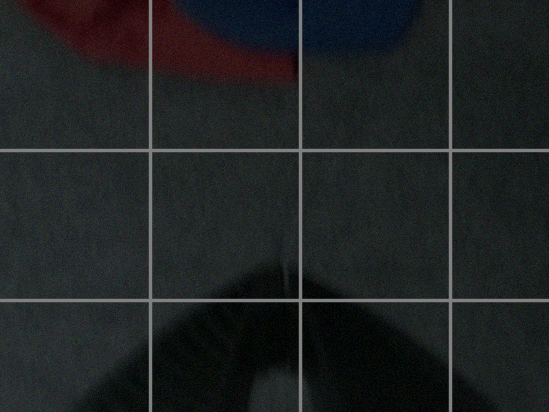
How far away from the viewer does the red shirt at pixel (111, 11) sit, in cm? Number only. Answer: 25.3
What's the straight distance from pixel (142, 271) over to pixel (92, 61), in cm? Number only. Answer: 8.6
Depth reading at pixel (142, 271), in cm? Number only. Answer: 26.8
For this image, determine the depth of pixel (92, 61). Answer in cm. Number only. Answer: 27.0
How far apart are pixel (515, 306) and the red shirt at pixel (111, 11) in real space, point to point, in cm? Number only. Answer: 18.7
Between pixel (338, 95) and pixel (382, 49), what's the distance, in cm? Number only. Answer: 2.4
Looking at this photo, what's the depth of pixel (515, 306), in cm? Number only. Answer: 24.6
